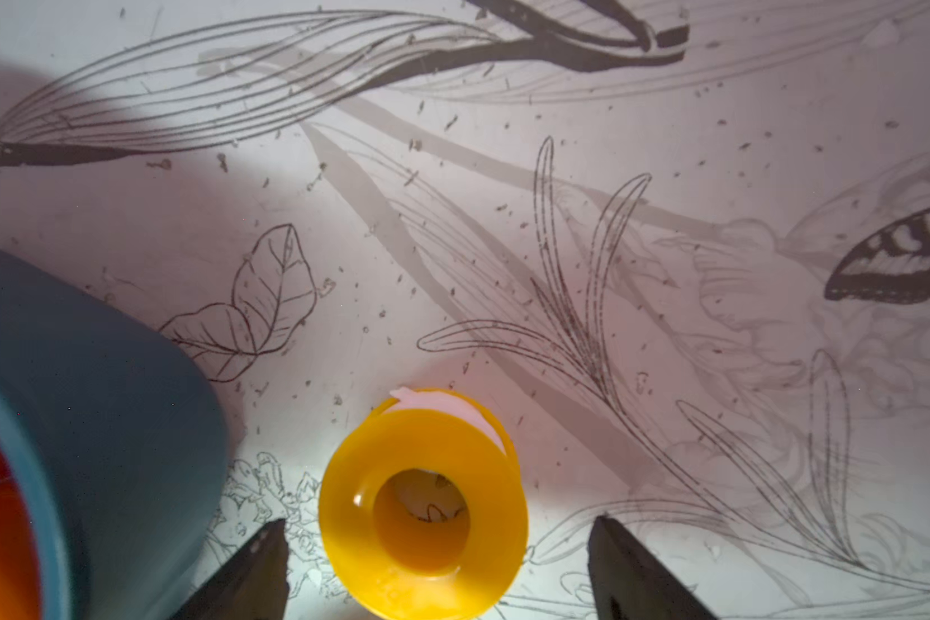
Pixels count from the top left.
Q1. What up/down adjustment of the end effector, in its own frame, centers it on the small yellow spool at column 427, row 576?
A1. 0.6in down

